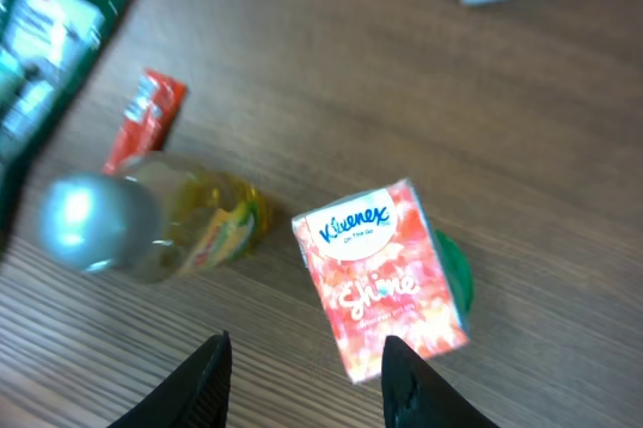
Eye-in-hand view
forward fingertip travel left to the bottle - 6 cm
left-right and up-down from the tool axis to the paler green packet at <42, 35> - left: 20 cm, up: 7 cm
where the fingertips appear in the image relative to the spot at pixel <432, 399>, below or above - above
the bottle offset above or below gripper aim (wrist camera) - up: 1 cm
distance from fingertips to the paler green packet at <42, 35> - 32 cm
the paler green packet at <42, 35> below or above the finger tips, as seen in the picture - above
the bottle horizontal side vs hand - left
